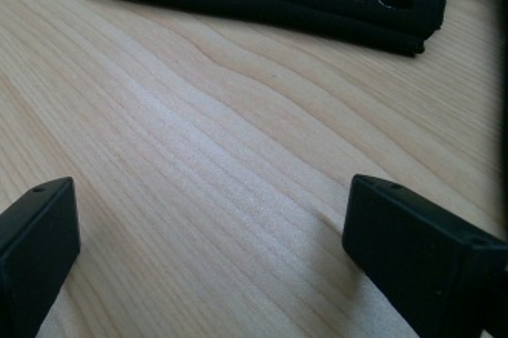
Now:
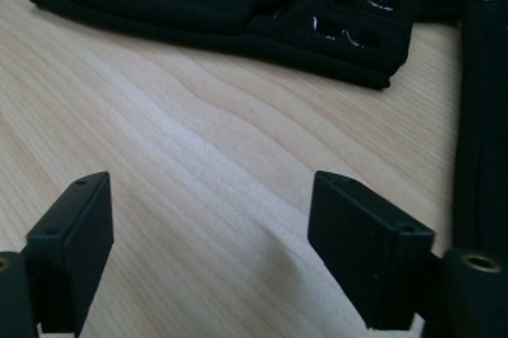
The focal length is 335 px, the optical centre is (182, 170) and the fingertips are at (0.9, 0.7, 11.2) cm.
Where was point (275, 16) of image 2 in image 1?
out of view
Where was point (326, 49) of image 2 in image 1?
[353, 13]
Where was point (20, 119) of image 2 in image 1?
[27, 82]
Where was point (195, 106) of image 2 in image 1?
[213, 71]
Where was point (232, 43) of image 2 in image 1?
[252, 8]
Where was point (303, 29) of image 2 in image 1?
out of view
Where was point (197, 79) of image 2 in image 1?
[214, 45]
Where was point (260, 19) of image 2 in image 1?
out of view
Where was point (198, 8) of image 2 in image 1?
out of view
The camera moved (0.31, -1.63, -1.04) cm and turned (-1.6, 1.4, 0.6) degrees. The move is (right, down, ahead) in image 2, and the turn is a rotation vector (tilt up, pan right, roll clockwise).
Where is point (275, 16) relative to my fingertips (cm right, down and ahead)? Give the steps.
In image 1: out of view, so can't triangulate
Depth by eye ≈ 15.5 cm
Right of the camera = (x - centre x) · depth / focal length = (275 - 182) · 15.5 / 335 = 4.3 cm
Down from the camera = (y - centre y) · depth / focal length = (16 - 170) · 15.5 / 335 = -7.1 cm
From the fingertips = (right, down, depth) - fingertips = (4.3, -7.1, 15.5) - (0.9, 0.7, 11.2) = (3.4, -7.8, 4.3) cm
Between the fingers? no
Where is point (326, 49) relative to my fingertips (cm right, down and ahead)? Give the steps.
In image 1: (353, 13)
Lens distortion: small
With the camera's turn undone = (353, 13) rotated by (1.6, -1.4, -0.6) degrees = (343, 2)
Parallax in y = 2 - 49 = -47 px
Pixels from centre = 2 - 170 = -168 px
Depth = (focal length · move down - pixels from centre · move ahead) / parallax = (335 · (-1.63) - (-168) · (-1.04)) / (-47) = (-546.05 - 174.72) / (-47) = -720.77 / (-47) = 15.3 cm
Right of the camera = (x - centre x) · depth / focal length = (326 - 182) · 15.3 / 335 = 6.6 cm
Down from the camera = (y - centre y) · depth / focal length = (49 - 170) · 15.3 / 335 = -5.5 cm
From the fingertips = (right, down, depth) - fingertips = (6.6, -5.5, 15.3) - (0.9, 0.7, 11.2) = (5.7, -6.2, 4.1) cm
Between the fingers? no
